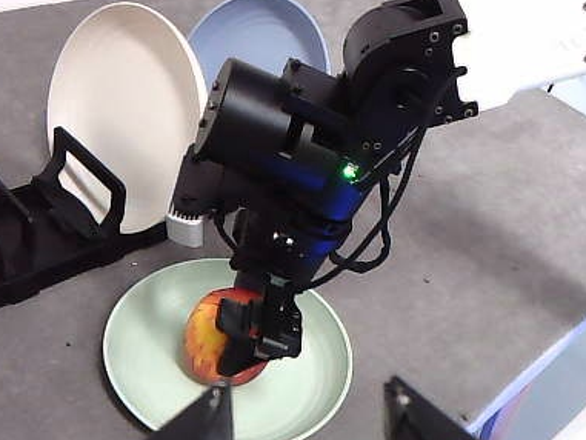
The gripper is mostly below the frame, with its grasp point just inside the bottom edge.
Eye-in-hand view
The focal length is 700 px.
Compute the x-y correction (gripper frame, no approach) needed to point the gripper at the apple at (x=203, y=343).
0.078 m to the left and 0.164 m down

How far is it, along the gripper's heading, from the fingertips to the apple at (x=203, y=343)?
0.352 m

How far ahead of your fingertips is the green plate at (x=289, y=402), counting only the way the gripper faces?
0.376 m

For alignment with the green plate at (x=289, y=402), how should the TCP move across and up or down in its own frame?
0.017 m to the left and 0.229 m down

